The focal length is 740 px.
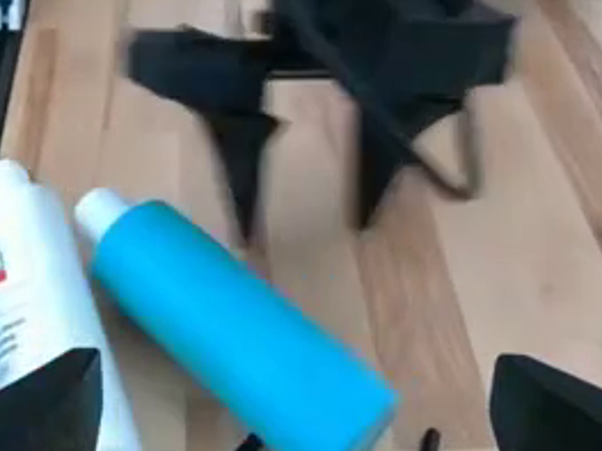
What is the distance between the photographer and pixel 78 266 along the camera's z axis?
1.018 ft

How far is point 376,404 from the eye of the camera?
0.877ft

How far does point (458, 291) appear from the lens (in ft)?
1.230

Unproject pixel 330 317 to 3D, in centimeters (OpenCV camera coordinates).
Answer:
(1.3, 4.3, 35.3)

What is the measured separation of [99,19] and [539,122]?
0.948 ft

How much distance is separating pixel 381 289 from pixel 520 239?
0.291ft

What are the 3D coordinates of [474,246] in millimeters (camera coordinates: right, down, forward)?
(89, 11, 397)

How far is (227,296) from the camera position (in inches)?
11.25

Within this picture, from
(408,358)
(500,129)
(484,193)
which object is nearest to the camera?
(408,358)

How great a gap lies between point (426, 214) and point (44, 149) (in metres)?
0.211

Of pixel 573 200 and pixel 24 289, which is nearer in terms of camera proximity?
pixel 24 289

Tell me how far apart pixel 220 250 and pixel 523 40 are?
0.326m

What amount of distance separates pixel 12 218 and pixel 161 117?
0.139 meters

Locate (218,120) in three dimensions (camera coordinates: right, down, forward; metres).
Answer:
(-0.034, -0.042, 0.300)

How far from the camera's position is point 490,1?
1.861ft

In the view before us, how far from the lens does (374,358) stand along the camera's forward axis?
341mm

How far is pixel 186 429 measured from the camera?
30.1 cm

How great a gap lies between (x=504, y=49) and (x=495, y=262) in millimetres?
135

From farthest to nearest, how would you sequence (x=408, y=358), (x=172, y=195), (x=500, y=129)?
(x=500, y=129) → (x=172, y=195) → (x=408, y=358)

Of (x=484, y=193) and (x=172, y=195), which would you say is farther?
(x=484, y=193)

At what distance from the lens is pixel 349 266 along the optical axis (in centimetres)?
37.6

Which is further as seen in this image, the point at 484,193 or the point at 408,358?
the point at 484,193

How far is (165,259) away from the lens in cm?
29.5
